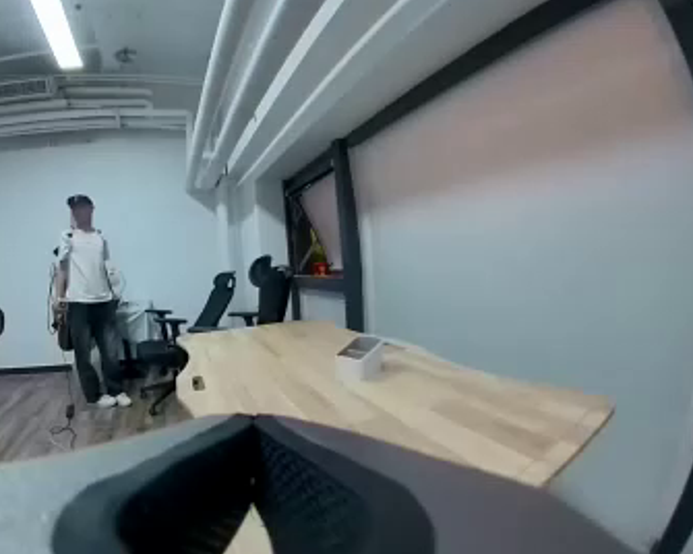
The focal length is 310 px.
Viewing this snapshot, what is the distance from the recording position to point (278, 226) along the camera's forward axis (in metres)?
2.82

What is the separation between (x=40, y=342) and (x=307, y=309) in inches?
118.40

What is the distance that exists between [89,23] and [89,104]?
3.128 ft

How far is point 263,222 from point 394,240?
144.1cm

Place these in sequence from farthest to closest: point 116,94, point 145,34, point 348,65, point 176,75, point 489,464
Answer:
point 176,75 > point 116,94 > point 145,34 > point 348,65 > point 489,464

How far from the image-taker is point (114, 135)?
2797 millimetres

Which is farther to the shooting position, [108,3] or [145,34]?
[145,34]

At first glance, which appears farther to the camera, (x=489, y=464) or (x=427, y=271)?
(x=427, y=271)

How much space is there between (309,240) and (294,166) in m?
0.76

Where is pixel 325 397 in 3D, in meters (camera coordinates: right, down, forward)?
(-0.041, 0.293, 0.741)

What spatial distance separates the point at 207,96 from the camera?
1.47 metres

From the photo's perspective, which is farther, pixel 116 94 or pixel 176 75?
pixel 176 75

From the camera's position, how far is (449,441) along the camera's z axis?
54.0cm

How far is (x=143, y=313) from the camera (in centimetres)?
274.0

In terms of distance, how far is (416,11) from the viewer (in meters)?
0.89

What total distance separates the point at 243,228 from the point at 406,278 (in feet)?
6.88

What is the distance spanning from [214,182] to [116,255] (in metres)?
1.41

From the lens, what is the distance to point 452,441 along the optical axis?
538 mm

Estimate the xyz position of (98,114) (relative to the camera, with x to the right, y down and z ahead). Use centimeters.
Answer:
(-256.4, -178.9, 238.2)

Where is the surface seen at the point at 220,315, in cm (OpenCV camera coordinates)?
(-100.9, 32.5, 238.0)

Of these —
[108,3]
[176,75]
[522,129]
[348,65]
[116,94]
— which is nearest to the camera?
[522,129]

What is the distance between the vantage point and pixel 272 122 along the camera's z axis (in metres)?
1.98

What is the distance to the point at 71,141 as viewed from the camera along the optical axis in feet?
8.23
